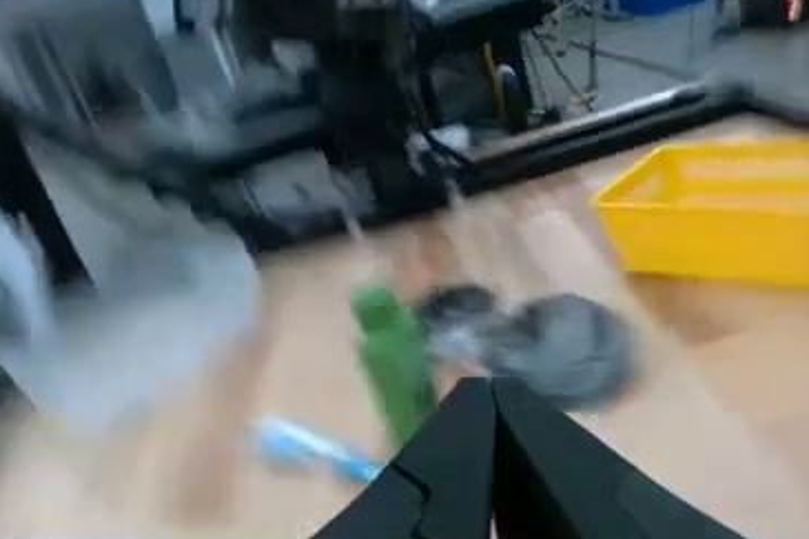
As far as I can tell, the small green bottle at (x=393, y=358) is 34.9 cm from the camera.
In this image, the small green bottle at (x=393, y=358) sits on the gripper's left.
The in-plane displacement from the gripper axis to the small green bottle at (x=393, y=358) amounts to 2.5 cm left and 10.1 cm down.
